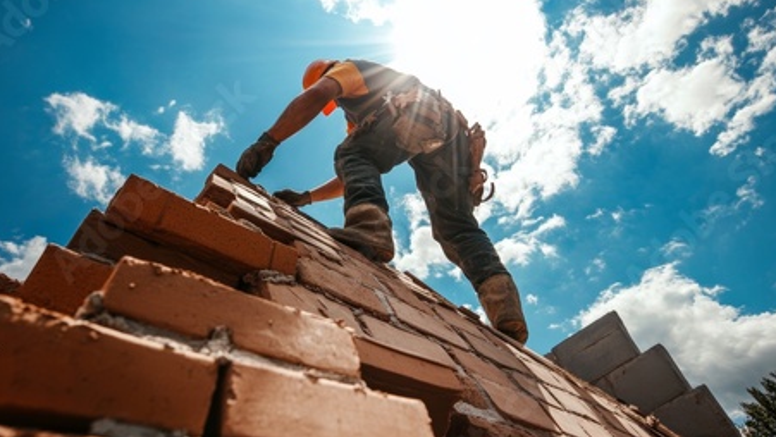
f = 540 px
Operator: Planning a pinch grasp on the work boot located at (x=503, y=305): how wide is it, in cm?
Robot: around 12.6 centimeters
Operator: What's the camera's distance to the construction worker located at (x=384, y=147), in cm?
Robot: around 180.7 centimeters
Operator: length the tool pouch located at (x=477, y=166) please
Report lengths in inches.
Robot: around 13.6 inches
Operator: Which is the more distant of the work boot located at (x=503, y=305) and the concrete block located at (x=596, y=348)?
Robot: the concrete block
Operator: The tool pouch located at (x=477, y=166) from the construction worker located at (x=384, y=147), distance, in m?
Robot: around 0.624 meters
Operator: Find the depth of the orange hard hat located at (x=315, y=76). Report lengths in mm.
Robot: around 2157 millimeters
